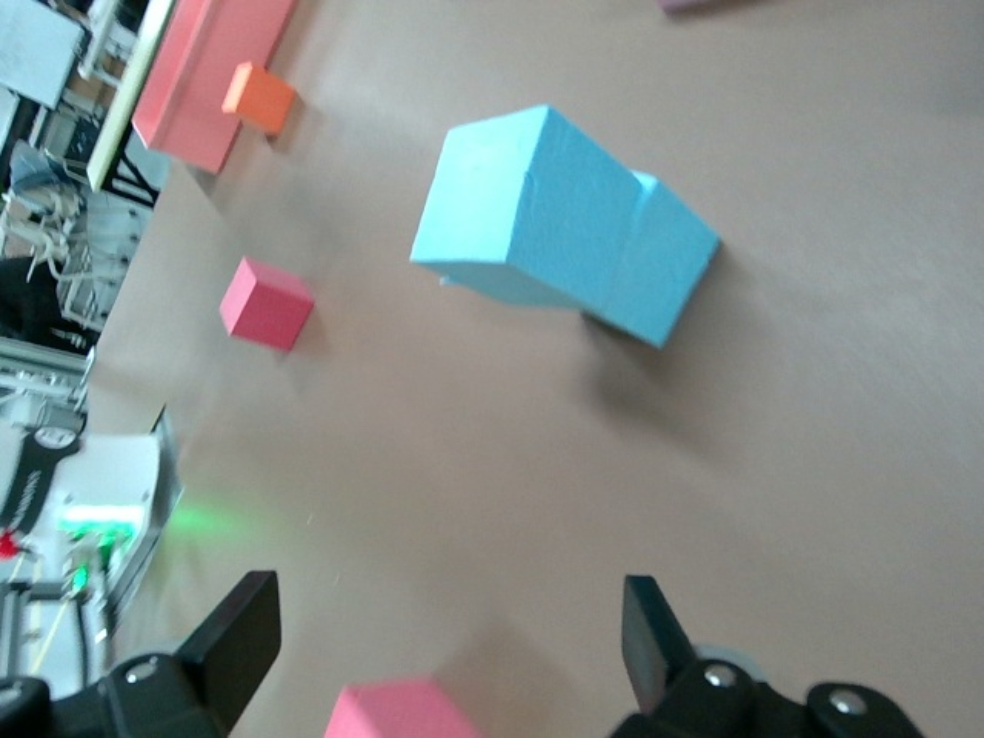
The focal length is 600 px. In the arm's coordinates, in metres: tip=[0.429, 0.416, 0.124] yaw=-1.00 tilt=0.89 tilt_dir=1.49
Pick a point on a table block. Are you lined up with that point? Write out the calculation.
Table block: pixel (538, 222)
Where the gripper would land if lowered straight down: (691, 589)
Error right in the picture ~ 0.015 m (measured parallel to the ground, though from here the point appears left of the landing spot)
Error up in the picture ~ 0.127 m
Picture right, in the arm's axes = (cos(yaw), sin(yaw)) = (cos(-1.00), sin(-1.00)) = (0.540, -0.841)
Picture up, in the arm's axes = (-sin(yaw), cos(yaw)) = (0.841, 0.540)
Move = error right * picture right + error up * picture up = 0.015 * (0.540, -0.841) + 0.127 * (0.841, 0.540) = (0.115, 0.056) m
Target = tip + move = (0.429, 0.416) + (0.115, 0.056) = (0.544, 0.472) m
Length of the move = sqrt(0.115**2 + 0.056**2) = 0.128 m
Lined up (within 0.02 m)? 0.128 >= 0.02, so no
